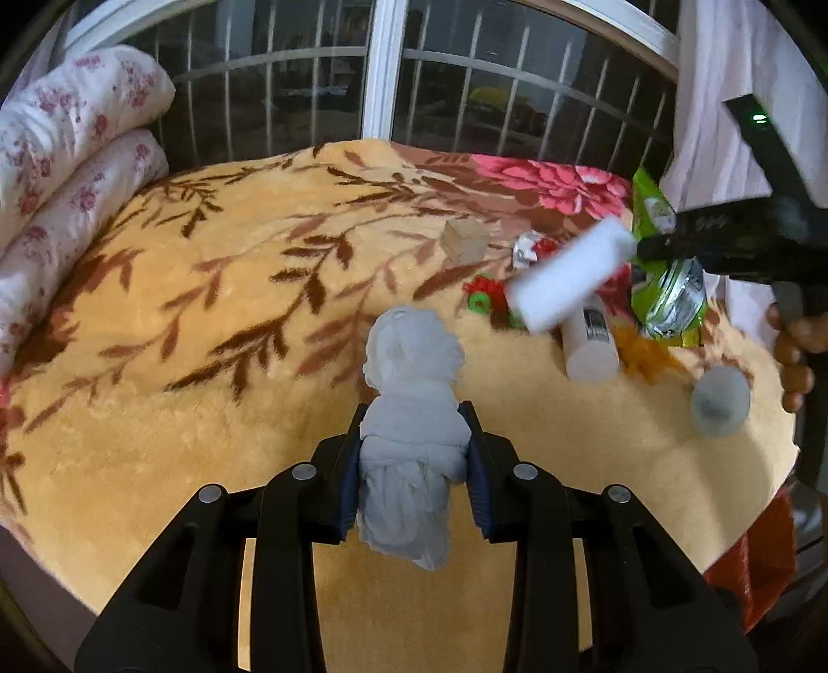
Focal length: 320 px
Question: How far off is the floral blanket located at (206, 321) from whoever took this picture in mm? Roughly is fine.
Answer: Around 226 millimetres

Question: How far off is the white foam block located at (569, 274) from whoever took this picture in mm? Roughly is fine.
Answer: Around 187 millimetres

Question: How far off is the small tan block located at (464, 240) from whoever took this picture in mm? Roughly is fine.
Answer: Around 298 millimetres

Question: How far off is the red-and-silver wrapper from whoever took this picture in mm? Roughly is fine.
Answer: Around 322 millimetres

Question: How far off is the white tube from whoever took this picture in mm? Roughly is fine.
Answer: Around 216 millimetres

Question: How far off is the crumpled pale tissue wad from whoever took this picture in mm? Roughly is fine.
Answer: Around 102 millimetres

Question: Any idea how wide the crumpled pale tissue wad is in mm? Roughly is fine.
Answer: Around 34 millimetres

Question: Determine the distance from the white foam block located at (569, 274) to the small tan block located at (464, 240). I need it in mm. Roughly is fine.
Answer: Around 134 millimetres

